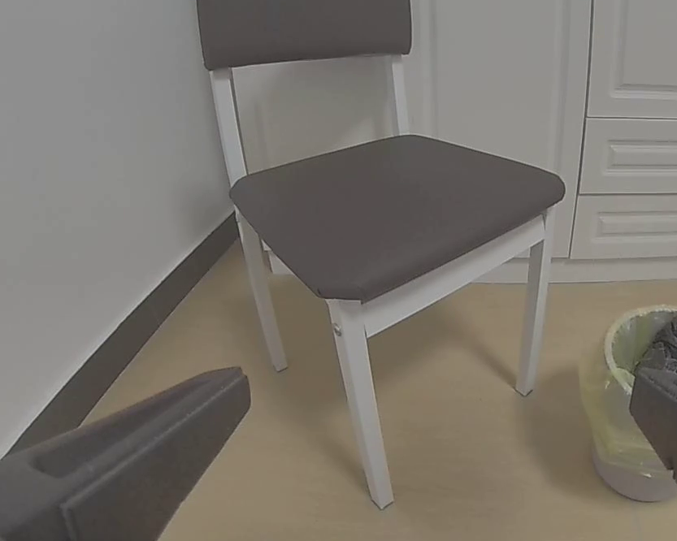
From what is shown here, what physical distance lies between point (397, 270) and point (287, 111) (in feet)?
2.146

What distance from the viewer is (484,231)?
1.466 ft

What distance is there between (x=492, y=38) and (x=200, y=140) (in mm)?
846

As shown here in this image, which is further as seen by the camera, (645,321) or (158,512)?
(645,321)

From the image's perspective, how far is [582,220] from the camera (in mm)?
882

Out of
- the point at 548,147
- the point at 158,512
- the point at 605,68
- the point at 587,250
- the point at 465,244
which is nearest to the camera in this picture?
the point at 158,512

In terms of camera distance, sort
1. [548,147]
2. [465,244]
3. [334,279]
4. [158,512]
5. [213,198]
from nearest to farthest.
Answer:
1. [158,512]
2. [334,279]
3. [465,244]
4. [548,147]
5. [213,198]

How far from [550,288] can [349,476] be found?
67.2 cm

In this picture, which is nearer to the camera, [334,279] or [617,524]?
[334,279]

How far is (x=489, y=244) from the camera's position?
498 millimetres

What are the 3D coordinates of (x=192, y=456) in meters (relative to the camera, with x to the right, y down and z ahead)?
(-0.031, 0.039, 0.088)

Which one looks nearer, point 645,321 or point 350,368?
point 350,368

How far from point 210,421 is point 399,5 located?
771mm

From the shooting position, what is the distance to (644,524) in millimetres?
490

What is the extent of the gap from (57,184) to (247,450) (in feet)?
1.960

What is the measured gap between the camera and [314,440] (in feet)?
2.483

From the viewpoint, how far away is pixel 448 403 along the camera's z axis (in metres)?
0.778

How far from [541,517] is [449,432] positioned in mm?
214

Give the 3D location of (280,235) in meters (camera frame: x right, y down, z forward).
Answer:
(-0.065, -0.039, 0.482)

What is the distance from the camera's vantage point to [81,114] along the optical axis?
2.554 feet

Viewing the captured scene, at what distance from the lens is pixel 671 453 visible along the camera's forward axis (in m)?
0.069

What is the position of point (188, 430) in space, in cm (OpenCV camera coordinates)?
(-3.1, 3.3, 8.6)

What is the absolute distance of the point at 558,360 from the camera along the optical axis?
80.2cm
